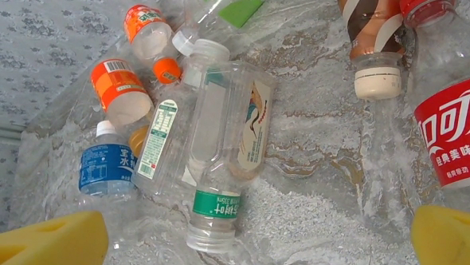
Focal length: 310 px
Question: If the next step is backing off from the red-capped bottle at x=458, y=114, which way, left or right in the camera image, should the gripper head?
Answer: Left.

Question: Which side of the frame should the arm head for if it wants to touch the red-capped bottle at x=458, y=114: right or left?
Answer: Right.

